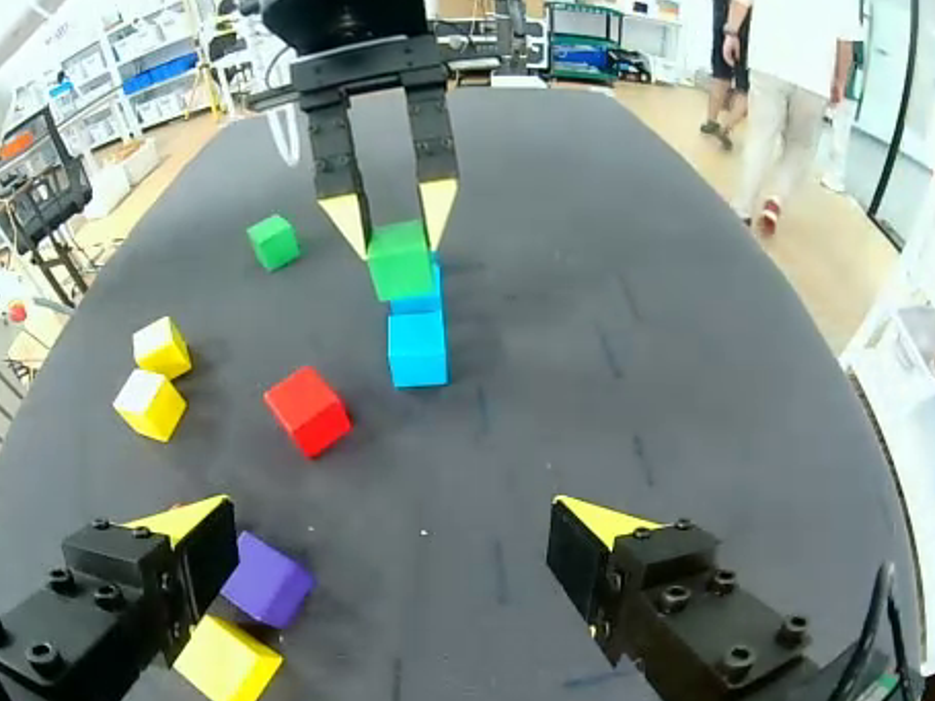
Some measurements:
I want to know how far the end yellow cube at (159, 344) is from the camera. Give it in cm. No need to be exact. 25 cm
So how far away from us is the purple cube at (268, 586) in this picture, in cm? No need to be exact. 15 cm
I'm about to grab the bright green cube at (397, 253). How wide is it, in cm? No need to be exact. 3 cm
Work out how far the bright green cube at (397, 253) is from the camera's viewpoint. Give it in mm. 211 mm
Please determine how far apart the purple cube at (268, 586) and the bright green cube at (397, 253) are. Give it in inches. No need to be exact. 6 in
